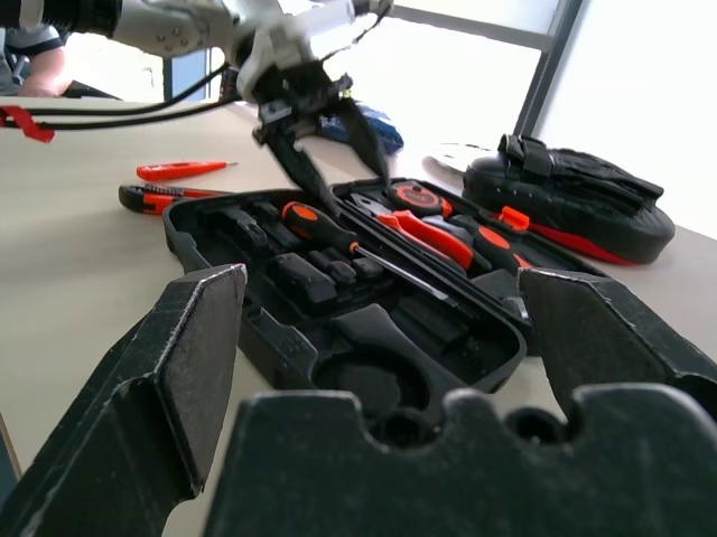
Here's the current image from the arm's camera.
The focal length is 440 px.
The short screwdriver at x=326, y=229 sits 32.1 centimeters from the camera.
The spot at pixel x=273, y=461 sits 4.6 centimeters from the camera.
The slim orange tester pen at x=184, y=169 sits 41.2 centimeters from the camera.
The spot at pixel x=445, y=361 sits 24.4 centimeters from the camera.
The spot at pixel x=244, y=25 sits 32.6 centimeters from the camera.
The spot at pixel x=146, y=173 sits 38.9 centimeters from the camera.
